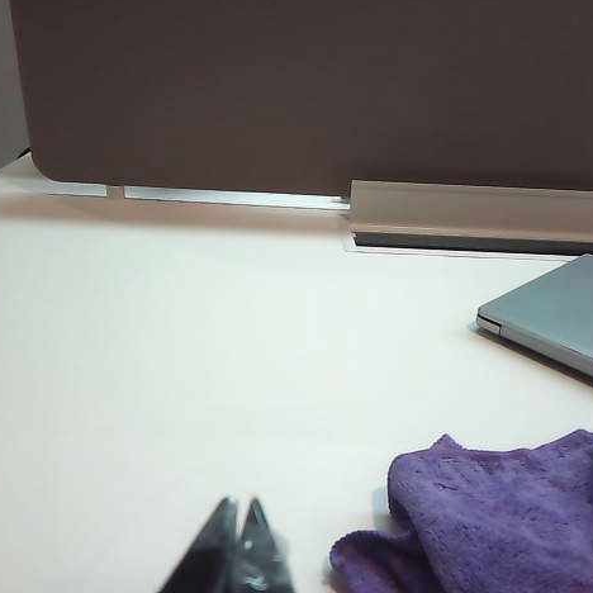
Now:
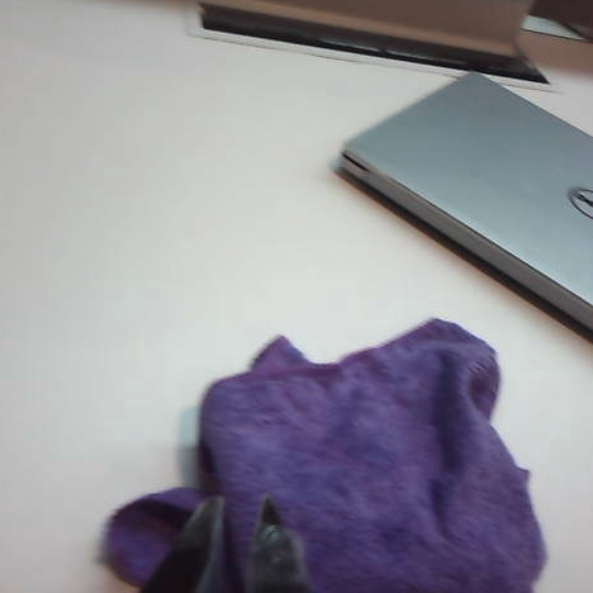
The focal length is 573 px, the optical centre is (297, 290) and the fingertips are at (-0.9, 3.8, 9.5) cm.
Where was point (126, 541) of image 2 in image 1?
[344, 568]
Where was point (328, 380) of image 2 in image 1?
[491, 467]
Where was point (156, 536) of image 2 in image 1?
[367, 566]
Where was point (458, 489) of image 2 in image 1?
out of view
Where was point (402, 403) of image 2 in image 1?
[559, 488]
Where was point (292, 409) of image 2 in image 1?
[462, 480]
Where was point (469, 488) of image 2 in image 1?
out of view
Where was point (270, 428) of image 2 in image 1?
[446, 491]
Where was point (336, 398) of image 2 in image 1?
[499, 482]
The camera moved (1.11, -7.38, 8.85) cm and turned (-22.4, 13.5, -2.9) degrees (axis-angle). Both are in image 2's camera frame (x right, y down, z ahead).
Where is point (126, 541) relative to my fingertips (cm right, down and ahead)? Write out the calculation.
Match in image 1: (344, 568)
Lens distortion: small
With the camera's turn undone = (344, 568) rotated by (22.4, -13.5, 2.9) degrees = (201, 324)
Shift in y = 324 - 541 = -217 px
Pixels from centre = 324 - 290 = 34 px
Depth = (focal length * move down - pixels from centre * move ahead) / shift = (573 * (-7.38) - 34 * 8.85) / (-217) = (-4228.74 - 300.9) / (-217) = -4529.64 / (-217) = 20.9 cm
Right of the camera = (x - centre x) * depth / focal length = (126 - 297) * 20.9 / 573 = -6.2 cm
Down from the camera = (y - centre y) * depth / focal length = (541 - 290) * 20.9 / 573 = 9.2 cm
From the fingertips = (right, down, depth) - fingertips = (-6.2, 9.2, 20.9) - (-0.9, 3.8, 9.5) = (-5.3, 5.4, 11.4) cm
Is that point where the fingertips would close? no
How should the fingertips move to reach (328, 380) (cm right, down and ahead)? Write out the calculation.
Match in image 1: (491, 467)
Lens distortion: small
With the camera's turn undone = (491, 467) rotated by (22.4, -13.5, 2.9) degrees = (340, 239)
Shift in y = 239 - 380 = -141 px
Pixels from centre = 239 - 290 = -51 px
Depth = (focal length * move down - pixels from centre * move ahead) / shift = (573 * (-7.38) - (-51) * 8.85) / (-141) = (-4228.74 - (-451.35)) / (-141) = -3777.39 / (-141) = 26.8 cm
Right of the camera = (x - centre x) * depth / focal length = (328 - 297) * 26.8 / 573 = 1.4 cm
Down from the camera = (y - centre y) * depth / focal length = (380 - 290) * 26.8 / 573 = 4.2 cm
From the fingertips = (right, down, depth) - fingertips = (1.4, 4.2, 26.8) - (-0.9, 3.8, 9.5) = (2.3, 0.4, 17.3) cm
Is that point where the fingertips would close? no
